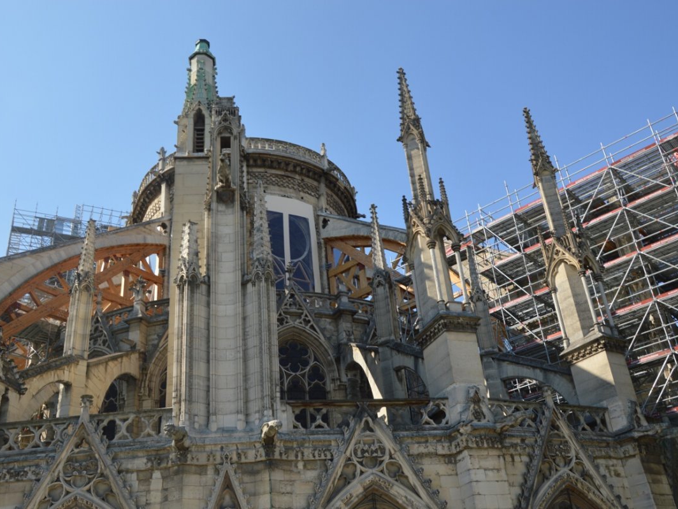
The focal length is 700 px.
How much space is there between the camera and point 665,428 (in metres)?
14.2

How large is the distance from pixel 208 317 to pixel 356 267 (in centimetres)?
1635

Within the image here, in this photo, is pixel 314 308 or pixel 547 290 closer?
pixel 314 308

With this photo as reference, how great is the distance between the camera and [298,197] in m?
29.2

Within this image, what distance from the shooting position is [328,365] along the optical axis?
1922 cm

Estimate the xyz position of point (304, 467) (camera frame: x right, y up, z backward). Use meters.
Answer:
(-0.57, -3.56, -11.78)

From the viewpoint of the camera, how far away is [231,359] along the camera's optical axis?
12.5 metres

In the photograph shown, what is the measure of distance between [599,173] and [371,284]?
43.7 feet

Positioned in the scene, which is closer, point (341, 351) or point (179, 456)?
point (179, 456)

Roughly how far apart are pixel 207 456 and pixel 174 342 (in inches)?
86.1

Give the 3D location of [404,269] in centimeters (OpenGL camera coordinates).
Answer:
(339, -78, -3653)

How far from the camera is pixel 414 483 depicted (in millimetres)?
11892

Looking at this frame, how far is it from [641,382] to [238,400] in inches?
615

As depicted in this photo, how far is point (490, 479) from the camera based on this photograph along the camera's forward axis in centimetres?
1203

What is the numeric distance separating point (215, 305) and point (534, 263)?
1831cm

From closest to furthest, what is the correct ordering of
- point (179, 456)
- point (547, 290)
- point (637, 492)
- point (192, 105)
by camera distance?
point (179, 456), point (637, 492), point (192, 105), point (547, 290)

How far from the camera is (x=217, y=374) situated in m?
12.3

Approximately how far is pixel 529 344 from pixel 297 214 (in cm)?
1040

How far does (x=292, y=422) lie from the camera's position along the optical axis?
40.9 ft

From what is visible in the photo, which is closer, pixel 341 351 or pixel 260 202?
pixel 260 202

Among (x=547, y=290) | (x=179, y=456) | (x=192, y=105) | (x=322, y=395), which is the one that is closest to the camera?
(x=179, y=456)

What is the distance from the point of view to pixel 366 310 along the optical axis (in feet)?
72.4

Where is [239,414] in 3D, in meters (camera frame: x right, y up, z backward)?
(-1.69, -2.70, -11.89)
